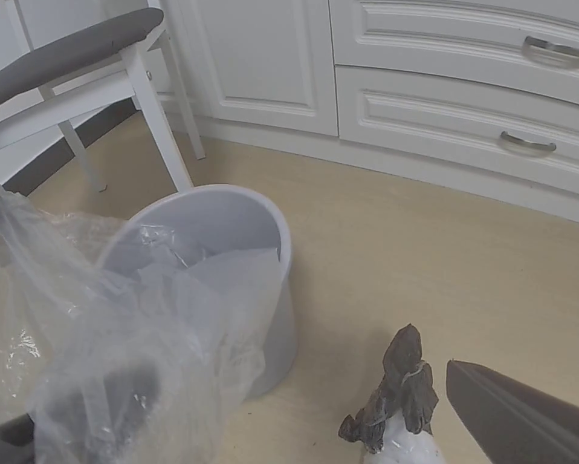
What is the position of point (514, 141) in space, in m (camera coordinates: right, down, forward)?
(0.413, -0.161, 0.485)

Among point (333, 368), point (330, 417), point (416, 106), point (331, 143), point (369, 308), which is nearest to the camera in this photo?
point (330, 417)

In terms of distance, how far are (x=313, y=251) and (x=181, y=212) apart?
0.934ft

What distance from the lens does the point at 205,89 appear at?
80.8 centimetres

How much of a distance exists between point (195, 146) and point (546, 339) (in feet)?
3.036

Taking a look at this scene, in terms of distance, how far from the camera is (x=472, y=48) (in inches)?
16.73

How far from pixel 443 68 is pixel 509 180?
27.6 centimetres

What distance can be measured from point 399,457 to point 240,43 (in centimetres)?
80.6

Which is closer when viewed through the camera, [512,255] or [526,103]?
[526,103]

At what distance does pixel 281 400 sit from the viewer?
1.404ft

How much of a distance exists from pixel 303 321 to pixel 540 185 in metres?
0.545

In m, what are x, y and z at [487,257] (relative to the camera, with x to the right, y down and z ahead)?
(0.371, 0.051, 0.528)

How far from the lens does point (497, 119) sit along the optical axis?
490 millimetres

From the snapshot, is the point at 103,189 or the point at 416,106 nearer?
the point at 416,106

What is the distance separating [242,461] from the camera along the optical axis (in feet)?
1.227

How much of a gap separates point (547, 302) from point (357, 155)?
20.05 inches

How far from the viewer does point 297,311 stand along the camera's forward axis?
1.718 feet

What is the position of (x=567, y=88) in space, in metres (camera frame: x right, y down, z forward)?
(0.455, -0.229, 0.374)

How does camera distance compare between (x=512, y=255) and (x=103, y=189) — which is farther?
(x=103, y=189)

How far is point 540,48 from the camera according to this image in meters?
0.358

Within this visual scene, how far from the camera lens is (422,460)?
0.296 metres

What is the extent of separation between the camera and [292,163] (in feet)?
2.662

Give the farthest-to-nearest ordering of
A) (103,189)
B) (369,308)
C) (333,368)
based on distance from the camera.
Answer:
(103,189) → (369,308) → (333,368)
